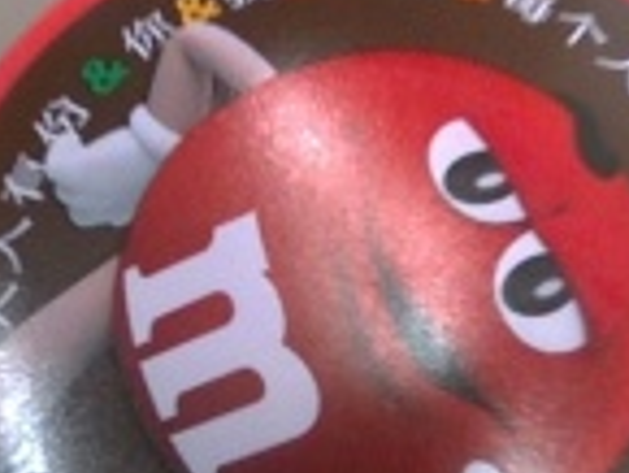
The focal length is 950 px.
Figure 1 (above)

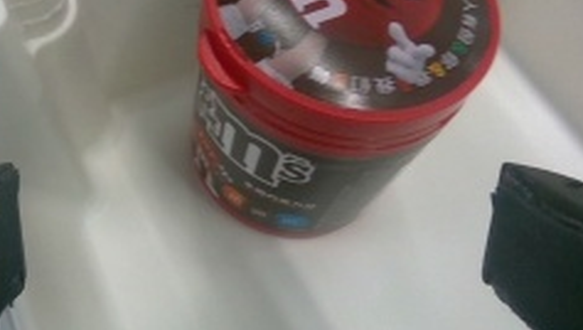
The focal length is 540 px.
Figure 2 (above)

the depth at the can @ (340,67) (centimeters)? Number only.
10.6
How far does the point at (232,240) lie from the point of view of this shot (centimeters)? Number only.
16.3
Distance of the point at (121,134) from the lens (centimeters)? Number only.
16.9
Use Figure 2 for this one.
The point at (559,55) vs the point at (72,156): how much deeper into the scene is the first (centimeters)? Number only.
7.1
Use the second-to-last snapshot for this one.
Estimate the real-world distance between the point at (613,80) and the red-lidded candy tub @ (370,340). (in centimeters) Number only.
2.6
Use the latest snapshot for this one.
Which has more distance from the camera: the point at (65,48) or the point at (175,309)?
point at (175,309)
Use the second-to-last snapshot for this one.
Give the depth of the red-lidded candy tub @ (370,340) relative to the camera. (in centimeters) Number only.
5.9
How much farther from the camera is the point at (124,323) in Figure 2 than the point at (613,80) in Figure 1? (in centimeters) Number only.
7.9
